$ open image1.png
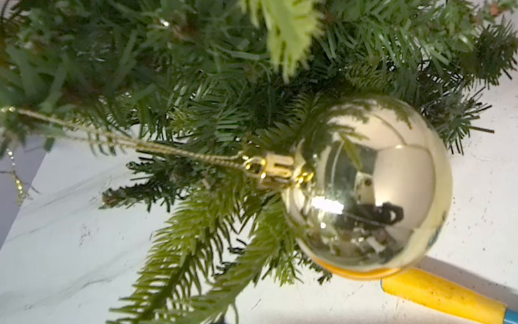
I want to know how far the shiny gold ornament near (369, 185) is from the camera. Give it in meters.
0.132 m
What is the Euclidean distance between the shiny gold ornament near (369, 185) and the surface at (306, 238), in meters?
0.026 m
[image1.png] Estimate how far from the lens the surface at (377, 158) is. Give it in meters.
0.133 m
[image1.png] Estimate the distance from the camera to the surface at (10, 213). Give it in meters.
0.832 m
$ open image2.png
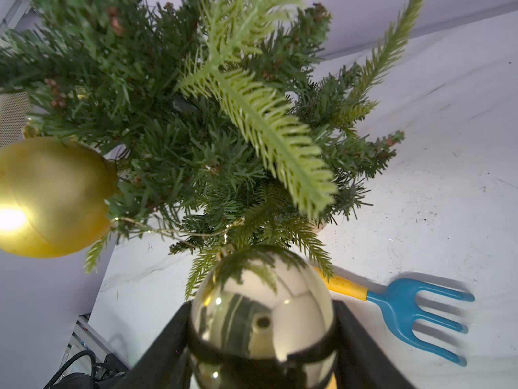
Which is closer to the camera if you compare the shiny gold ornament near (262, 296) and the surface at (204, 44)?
the shiny gold ornament near (262, 296)
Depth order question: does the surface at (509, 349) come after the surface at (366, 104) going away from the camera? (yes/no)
yes
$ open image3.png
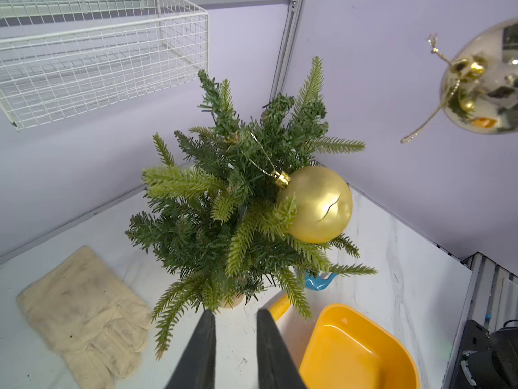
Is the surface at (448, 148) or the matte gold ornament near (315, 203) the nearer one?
the matte gold ornament near (315, 203)
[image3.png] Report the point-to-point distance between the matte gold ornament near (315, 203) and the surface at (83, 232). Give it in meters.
0.543 m
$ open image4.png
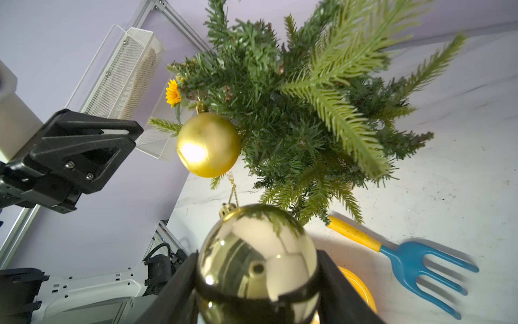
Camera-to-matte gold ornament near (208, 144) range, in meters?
0.155 m
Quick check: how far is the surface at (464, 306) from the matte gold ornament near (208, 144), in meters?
0.413 m
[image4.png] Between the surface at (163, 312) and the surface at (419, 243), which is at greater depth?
the surface at (419, 243)
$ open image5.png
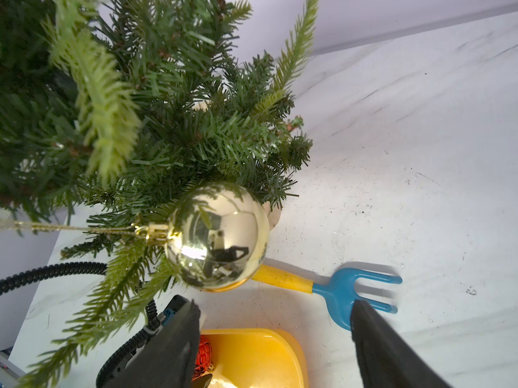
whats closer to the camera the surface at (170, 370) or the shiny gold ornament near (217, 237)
the surface at (170, 370)
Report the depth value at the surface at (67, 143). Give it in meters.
0.089 m
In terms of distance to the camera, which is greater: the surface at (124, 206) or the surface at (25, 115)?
the surface at (124, 206)
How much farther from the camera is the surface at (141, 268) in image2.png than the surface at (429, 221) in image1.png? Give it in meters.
0.462 m
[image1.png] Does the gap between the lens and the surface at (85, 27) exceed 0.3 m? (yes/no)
no
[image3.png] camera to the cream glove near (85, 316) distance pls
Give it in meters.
0.380 m
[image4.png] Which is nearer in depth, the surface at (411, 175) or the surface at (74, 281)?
the surface at (411, 175)
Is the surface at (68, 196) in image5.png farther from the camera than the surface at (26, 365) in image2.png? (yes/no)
no
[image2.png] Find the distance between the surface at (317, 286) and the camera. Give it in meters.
0.083 m
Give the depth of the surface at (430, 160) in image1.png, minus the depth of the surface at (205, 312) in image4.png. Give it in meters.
0.062 m
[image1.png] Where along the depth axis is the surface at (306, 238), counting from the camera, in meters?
0.142 m
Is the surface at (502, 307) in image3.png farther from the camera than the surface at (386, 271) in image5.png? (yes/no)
yes
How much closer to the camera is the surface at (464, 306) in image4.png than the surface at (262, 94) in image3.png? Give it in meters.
0.540 m
